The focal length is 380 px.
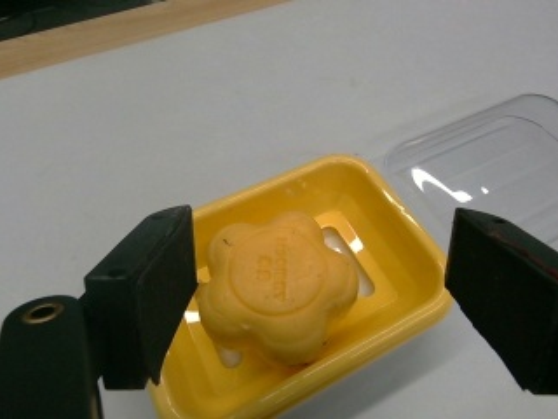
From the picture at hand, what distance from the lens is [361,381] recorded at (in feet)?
0.551

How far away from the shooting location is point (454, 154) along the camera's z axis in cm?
24.0

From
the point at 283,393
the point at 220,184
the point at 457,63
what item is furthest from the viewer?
the point at 457,63

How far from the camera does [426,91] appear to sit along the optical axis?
0.899ft

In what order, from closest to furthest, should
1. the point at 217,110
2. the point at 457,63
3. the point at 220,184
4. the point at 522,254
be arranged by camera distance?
the point at 522,254
the point at 220,184
the point at 217,110
the point at 457,63

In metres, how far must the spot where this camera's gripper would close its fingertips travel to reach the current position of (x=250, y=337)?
0.052

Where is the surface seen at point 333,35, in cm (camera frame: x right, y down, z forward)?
(4.6, -14.4, 31.2)

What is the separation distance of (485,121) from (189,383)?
244 millimetres

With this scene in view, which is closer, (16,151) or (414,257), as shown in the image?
(414,257)

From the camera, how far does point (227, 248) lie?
0.153m

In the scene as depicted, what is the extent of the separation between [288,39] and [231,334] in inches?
9.96

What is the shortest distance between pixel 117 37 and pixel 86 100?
0.333 ft

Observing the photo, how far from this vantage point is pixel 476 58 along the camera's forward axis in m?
0.295

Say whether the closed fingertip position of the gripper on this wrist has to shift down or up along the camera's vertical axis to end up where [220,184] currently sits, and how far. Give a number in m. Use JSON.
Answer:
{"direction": "up", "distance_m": 0.023}

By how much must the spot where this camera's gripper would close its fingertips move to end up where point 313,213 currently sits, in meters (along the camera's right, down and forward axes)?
(0.007, -0.005, 0.090)

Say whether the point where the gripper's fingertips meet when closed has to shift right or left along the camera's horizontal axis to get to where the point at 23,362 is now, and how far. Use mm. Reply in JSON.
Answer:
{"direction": "left", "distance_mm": 48}

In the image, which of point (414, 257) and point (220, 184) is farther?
point (220, 184)

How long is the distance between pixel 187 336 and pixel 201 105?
0.163m

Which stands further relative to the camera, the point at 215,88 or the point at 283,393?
the point at 215,88

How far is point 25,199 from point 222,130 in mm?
125

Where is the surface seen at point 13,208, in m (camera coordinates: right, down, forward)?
(-0.154, 0.000, 0.220)

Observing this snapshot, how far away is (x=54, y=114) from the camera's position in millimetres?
264

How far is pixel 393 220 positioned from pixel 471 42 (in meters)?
0.217

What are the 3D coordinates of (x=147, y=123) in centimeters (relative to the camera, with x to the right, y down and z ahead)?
(-8.9, -5.9, 25.8)

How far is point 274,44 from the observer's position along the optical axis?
30.6cm

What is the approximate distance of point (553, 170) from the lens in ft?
0.765

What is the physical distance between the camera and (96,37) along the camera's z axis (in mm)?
339
